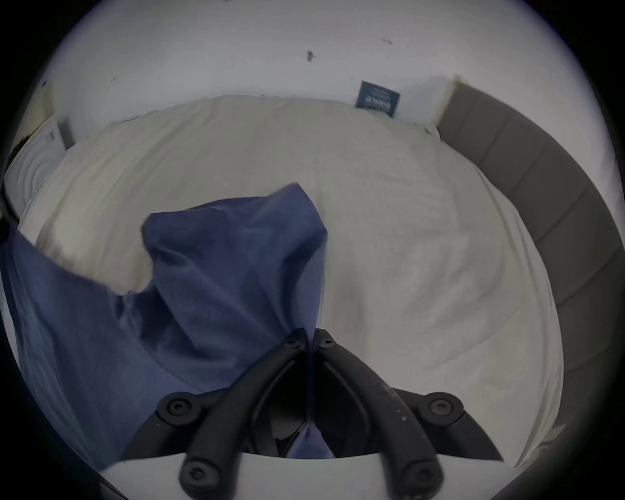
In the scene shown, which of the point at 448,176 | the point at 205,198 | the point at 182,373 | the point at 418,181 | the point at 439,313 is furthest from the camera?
the point at 448,176

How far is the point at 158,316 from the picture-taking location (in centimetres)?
10.0

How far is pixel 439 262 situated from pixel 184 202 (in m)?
0.28

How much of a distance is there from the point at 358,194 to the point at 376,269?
9.4cm

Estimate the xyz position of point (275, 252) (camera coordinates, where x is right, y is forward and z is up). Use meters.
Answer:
(-0.029, 0.143, -0.001)

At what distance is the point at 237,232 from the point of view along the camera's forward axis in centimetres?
14.4

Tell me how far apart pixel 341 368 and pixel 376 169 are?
262 millimetres

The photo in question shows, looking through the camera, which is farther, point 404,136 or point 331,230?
point 404,136

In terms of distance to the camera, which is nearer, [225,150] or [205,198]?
[205,198]

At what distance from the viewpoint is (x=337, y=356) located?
7.5cm

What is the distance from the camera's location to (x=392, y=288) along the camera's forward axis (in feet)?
0.48

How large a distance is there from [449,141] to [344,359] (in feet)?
2.67

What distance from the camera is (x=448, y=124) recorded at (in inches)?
19.21

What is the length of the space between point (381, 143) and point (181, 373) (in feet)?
1.48

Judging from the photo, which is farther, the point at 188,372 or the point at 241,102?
the point at 241,102

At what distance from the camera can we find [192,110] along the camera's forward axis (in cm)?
34.0

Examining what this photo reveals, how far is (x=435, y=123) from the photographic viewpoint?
0.56 metres

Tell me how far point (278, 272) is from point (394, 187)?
0.647ft

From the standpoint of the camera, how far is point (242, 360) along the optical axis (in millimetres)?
101

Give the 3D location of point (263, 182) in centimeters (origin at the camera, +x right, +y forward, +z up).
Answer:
(-5.4, 19.0, 7.4)

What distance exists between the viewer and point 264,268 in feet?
0.45

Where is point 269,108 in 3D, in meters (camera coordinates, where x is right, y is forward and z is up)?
(-0.109, 0.366, 0.355)

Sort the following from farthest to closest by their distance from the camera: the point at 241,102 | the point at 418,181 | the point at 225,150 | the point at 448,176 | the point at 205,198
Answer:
the point at 241,102, the point at 448,176, the point at 418,181, the point at 225,150, the point at 205,198
